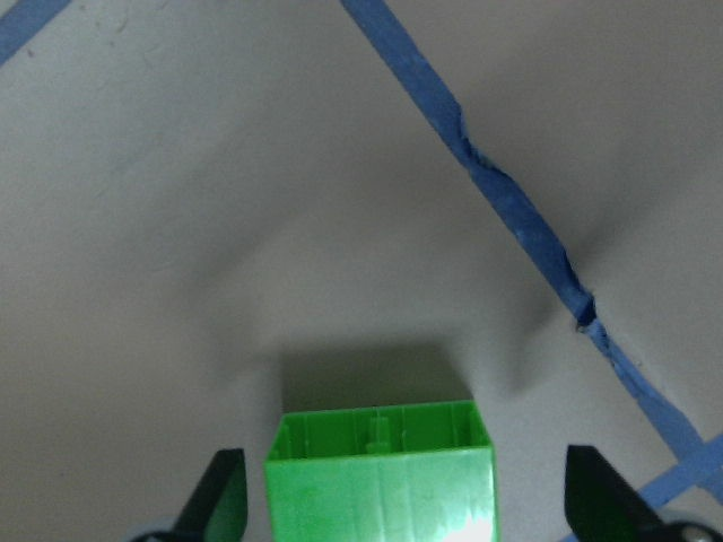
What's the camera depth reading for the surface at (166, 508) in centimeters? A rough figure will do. ~18 centimeters.
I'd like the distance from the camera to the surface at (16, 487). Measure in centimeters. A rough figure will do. ~18 centimeters.
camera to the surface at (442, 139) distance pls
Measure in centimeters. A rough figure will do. ~16 centimeters.
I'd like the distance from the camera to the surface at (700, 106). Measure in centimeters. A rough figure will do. ~15 centimeters.
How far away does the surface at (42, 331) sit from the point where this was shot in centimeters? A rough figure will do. ~17 centimeters.
